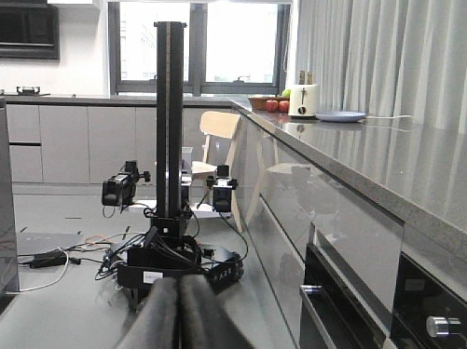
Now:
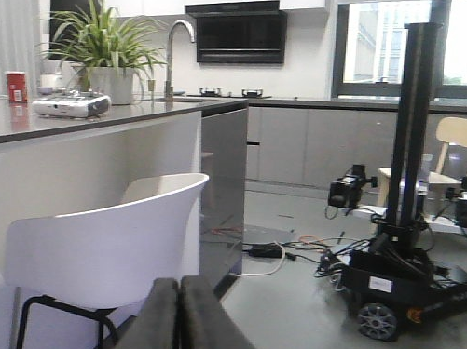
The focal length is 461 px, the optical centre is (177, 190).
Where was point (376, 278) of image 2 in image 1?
[148, 272]
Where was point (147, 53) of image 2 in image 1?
out of view
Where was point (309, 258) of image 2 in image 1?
[94, 259]
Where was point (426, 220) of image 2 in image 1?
[191, 208]
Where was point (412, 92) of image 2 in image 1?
[166, 88]
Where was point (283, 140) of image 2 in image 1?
[66, 139]
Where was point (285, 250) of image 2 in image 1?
[69, 255]
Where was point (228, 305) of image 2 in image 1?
[1, 331]
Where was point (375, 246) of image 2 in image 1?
[147, 240]
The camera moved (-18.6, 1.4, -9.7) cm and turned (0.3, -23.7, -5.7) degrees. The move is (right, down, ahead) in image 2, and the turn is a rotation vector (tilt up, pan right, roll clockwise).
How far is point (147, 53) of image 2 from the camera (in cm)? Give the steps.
In image 1: out of view, so can't triangulate
Depth ≈ 169.0 cm
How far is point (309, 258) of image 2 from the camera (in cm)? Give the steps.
In image 1: (94, 259)
Lens distortion: small
With the camera's turn undone = (94, 259) rotated by (-0.3, 23.7, 5.7) degrees = (281, 263)
Parallax in x = 281 - 309 = -28 px
Pixels from centre = 281 - 177 = 104 px
Depth = (focal length * move right - pixels from centre * move ahead) / parallax = (461 * (-18.6) - 104 * (-9.7)) / (-28) = (-8574.6 - (-1008.8)) / (-28) = -7565.8 / (-28) = 270.2 cm
